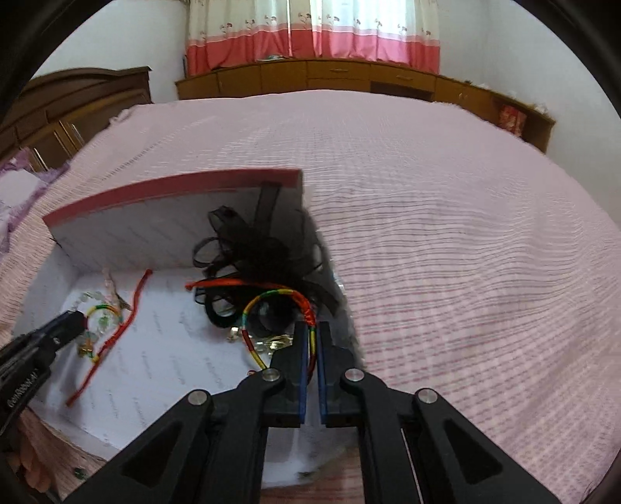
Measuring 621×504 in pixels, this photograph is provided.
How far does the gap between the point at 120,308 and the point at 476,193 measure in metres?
0.38

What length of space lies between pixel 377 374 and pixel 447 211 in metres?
0.17

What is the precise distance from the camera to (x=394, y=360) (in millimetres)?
117

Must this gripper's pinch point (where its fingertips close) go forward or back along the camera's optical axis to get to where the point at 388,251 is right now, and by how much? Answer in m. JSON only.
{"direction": "forward", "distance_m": 0.042}

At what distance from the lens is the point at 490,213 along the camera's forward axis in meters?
0.20

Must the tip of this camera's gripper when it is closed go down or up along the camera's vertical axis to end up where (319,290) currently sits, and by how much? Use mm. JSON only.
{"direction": "up", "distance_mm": 26}

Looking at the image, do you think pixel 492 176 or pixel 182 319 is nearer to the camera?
pixel 182 319

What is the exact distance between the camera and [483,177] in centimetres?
26.3

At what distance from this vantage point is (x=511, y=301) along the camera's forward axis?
0.13 metres

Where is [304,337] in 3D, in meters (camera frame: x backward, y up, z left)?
(-0.101, -0.030, 0.003)

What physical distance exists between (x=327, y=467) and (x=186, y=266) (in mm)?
165

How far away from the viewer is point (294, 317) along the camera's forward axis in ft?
0.42

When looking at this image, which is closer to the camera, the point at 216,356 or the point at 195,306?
the point at 216,356

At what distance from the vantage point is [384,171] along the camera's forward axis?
25.6 cm

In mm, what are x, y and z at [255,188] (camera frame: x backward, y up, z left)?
(-120, 44, 31)

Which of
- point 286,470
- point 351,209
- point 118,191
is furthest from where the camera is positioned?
point 351,209

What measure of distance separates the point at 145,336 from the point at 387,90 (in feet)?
7.03

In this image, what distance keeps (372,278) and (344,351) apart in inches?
2.88

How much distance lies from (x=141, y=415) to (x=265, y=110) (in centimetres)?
69.6

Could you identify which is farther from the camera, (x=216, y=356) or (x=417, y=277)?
(x=417, y=277)

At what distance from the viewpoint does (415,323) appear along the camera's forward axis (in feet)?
0.43

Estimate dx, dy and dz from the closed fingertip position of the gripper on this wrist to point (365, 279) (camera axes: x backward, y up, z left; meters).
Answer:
(-0.026, 0.030, -0.034)

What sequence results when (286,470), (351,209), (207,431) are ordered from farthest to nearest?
(351,209) → (286,470) → (207,431)

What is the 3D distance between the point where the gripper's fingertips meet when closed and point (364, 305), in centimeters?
3.6

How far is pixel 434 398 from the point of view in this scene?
62mm

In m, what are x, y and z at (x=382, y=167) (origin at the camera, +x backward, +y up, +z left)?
(-0.263, 0.124, -0.085)

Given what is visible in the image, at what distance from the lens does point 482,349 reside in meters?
0.11
